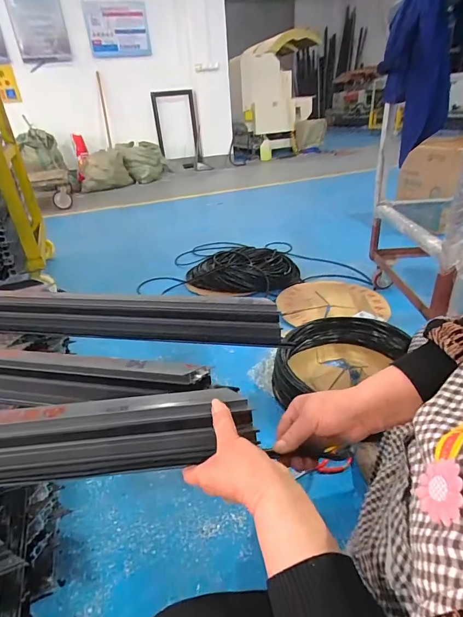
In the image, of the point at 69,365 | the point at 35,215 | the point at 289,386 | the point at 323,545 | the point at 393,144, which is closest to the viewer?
the point at 323,545

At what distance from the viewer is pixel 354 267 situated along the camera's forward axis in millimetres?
1924

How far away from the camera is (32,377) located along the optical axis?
53.3 cm

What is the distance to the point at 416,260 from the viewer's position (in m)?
1.720

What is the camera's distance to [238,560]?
735mm

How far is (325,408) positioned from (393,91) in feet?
4.528

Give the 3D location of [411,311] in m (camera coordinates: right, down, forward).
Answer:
(0.722, 0.012, 1.470)

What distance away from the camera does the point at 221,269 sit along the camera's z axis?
71.79 inches

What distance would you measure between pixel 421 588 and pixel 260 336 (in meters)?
0.417

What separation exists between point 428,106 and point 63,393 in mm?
1338

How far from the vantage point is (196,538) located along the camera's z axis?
0.771m

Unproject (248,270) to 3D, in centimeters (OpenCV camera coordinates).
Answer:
(8.1, -18.4, 177.1)

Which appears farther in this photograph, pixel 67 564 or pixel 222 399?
pixel 67 564

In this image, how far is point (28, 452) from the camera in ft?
1.368

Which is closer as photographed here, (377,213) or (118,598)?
(118,598)

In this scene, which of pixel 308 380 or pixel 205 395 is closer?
pixel 205 395

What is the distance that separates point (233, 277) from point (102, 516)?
45.37 inches

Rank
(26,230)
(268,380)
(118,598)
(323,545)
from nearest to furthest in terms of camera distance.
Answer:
(323,545)
(118,598)
(268,380)
(26,230)

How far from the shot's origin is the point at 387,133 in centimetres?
146.9

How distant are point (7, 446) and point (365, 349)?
1.128m

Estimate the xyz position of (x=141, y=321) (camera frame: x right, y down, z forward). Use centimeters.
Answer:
(-16.2, 2.4, 65.8)

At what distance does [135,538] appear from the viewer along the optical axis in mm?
781

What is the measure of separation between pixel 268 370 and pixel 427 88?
3.373 feet
